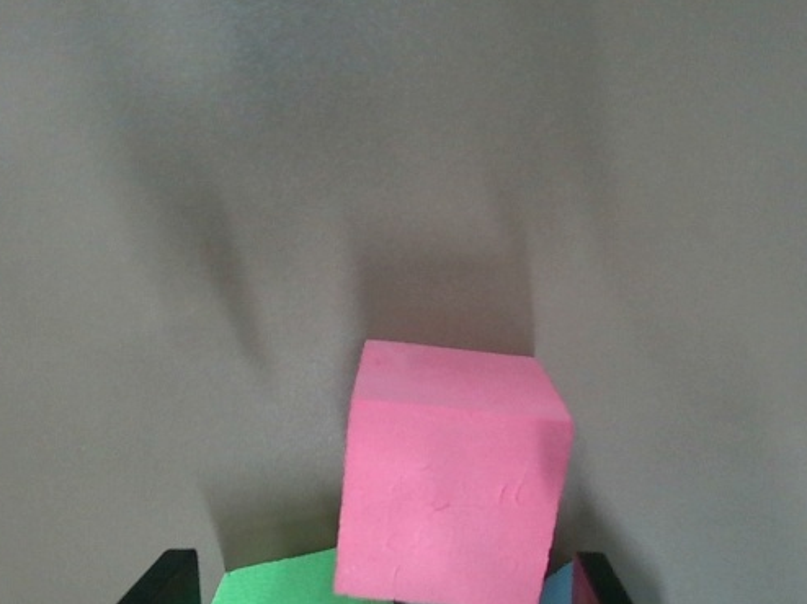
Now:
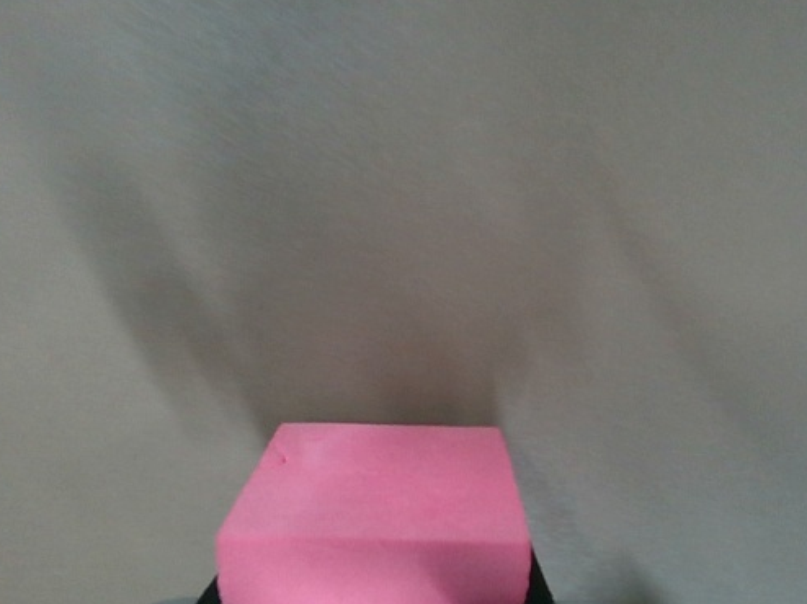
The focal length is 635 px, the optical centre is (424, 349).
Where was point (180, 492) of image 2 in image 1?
[203, 386]
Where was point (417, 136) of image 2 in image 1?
[435, 98]
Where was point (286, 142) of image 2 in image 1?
[325, 92]
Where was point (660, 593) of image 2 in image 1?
[600, 501]
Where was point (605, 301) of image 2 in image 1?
[576, 251]
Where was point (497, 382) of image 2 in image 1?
[482, 312]
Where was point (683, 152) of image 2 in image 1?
[650, 133]
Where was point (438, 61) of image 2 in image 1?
[459, 36]
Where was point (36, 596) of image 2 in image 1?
[66, 471]
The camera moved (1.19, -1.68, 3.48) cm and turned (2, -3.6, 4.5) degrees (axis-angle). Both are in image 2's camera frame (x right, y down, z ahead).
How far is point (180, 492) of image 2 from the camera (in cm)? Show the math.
Match in image 1: (203, 386)
Lens distortion: small
Corrected for the turn = (203, 386) rotated by (-2, 3.6, -4.5) degrees = (251, 423)
Disparity in x = 251 - 180 = 71 px
Pixels from centre = 251 - 424 = -173 px
Depth = (focal length * move right - pixels from centre * move ahead) / disparity = (635 * 1.19 - (-173) * 3.48) / 71 = (755.65 - (-602.04)) / 71 = 1357.69 / 71 = 19.1 cm
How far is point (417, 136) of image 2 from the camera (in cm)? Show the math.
Match in image 1: (435, 98)
Lens distortion: small
Corrected for the turn = (435, 98) rotated by (-2, 3.6, -4.5) degrees = (456, 121)
Disparity in x = 456 - 417 = 39 px
Pixels from centre = 456 - 424 = 32 px
Depth = (focal length * move right - pixels from centre * move ahead) / disparity = (635 * 1.19 - 32 * 3.48) / 39 = (755.65 - 111.36) / 39 = 644.29 / 39 = 16.5 cm
